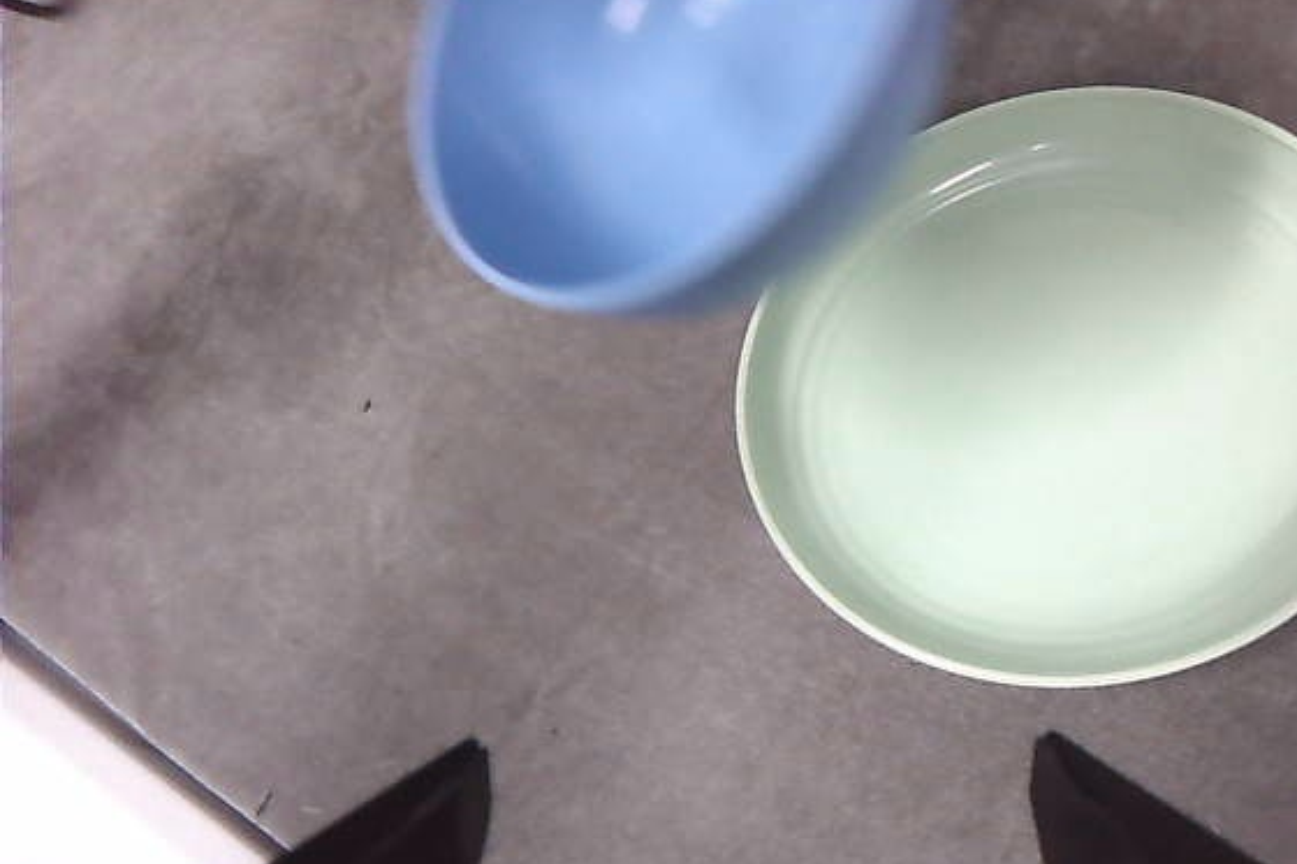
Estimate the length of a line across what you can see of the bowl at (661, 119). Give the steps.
Physical size ≈ 13.8 cm
Opposite edges: (411, 142), (902, 142)
Size in pixels = 902 − 411 = 491 px
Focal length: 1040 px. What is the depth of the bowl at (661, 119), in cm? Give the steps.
Depth = focal length × physical size / size in pixels = 1040 × 13.8 / 491 = 29.2 cm
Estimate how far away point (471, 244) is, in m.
0.277
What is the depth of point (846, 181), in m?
0.257
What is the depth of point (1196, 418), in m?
0.318
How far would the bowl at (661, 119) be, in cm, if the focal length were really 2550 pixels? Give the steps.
Depth = focal length × physical size / size in pixels = 2550 × 13.8 / 491 = 71.7 cm
